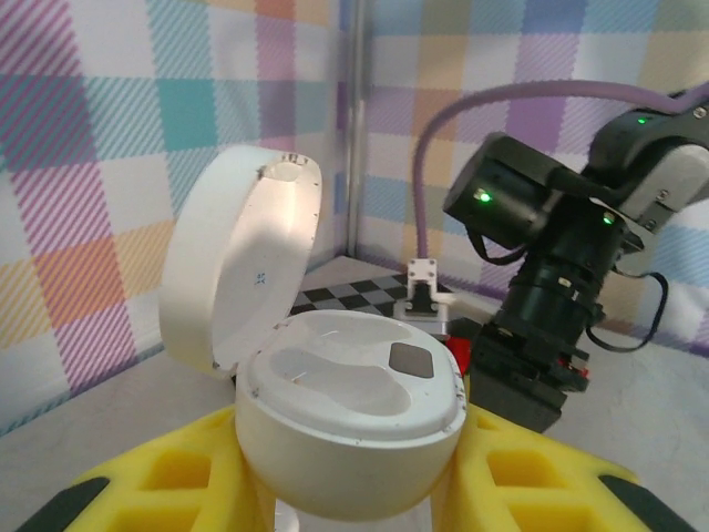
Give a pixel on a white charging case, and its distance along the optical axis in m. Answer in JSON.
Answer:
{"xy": [349, 405], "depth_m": 0.065}

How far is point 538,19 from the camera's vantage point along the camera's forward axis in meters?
0.671

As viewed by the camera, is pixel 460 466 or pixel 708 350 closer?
pixel 460 466

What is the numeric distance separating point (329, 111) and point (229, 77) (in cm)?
25.6

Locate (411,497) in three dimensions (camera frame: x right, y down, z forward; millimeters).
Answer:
(10, 35, 66)

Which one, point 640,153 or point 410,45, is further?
point 410,45

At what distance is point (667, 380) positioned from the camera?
56.7 centimetres

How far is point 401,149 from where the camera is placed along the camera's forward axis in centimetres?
86.3

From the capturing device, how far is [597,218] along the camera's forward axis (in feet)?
0.967

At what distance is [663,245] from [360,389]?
2.556ft

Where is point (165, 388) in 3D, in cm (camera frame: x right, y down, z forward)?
(-21.9, 14.5, 51.9)

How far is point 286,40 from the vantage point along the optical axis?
2.259ft

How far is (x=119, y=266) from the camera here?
536 millimetres

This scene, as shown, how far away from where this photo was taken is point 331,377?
0.073 m

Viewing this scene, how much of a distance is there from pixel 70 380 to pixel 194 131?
0.350 m

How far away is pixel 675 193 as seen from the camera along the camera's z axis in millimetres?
260

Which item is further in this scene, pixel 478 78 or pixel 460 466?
pixel 478 78

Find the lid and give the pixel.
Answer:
(238, 261)

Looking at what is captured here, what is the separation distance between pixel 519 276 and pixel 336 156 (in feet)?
2.077
